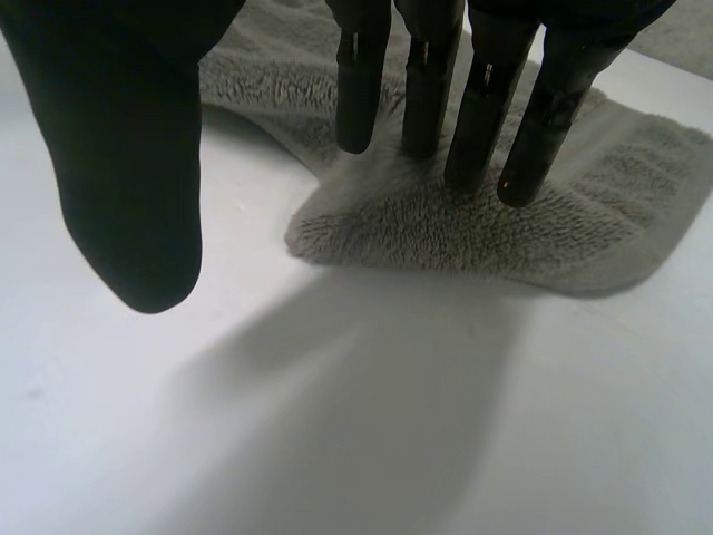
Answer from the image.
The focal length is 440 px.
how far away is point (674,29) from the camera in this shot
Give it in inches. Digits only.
21.5
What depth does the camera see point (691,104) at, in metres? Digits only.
0.493
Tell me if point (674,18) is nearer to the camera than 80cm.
yes
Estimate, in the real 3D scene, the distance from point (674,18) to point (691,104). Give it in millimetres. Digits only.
135
